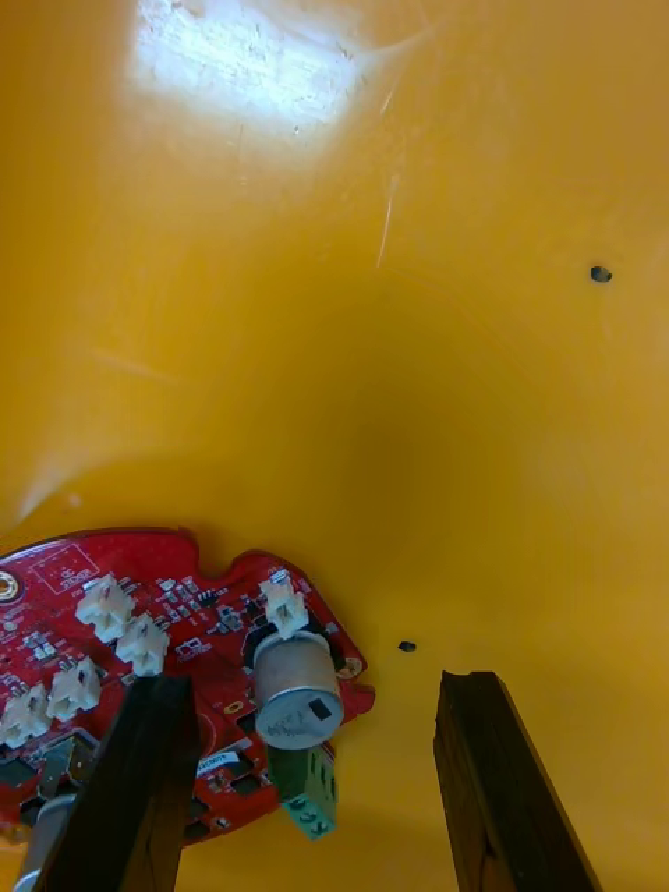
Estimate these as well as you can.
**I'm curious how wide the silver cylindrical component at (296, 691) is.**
I'd put it at 1.5 cm.

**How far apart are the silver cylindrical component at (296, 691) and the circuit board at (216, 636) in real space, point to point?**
About 2.0 cm apart.

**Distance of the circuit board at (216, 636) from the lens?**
I'd say 10.5 cm.

